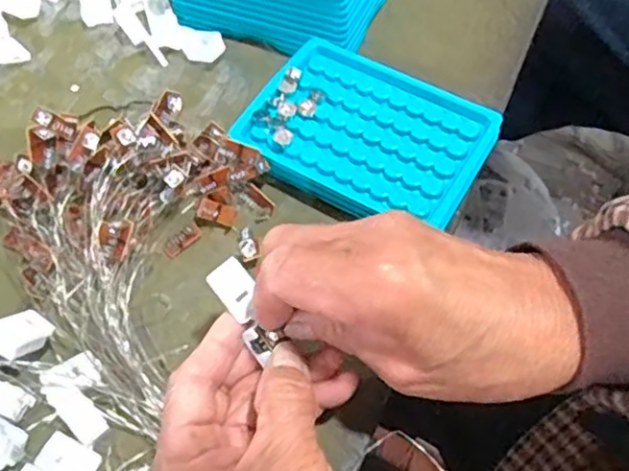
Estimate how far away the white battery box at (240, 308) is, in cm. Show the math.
Opposite edges: (218, 266), (272, 353)
True span ≈ 4.6 cm
Span in pixels = √((272 − 218)² + (353 − 266)²) = 102 px
Focal length ≈ 640 px
Distance from the camera = focal length × true span ÷ span in pixels = 640 × 4.6 ÷ 102 = 28.9 cm
